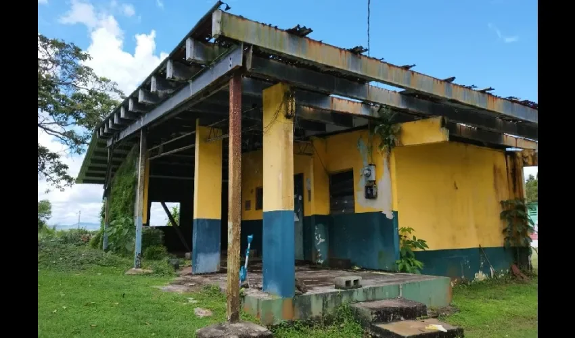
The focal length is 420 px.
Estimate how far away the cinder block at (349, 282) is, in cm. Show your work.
Opposite edges: (334, 283), (361, 281)
Real span ≈ 41.0 cm
Apparent span = sqrt((361 - 334)^2 + (283 - 281)^2) = 27 px
Distance = focal length * real span / apparent span = 420 * 41.0 / 27 = 637.8 cm
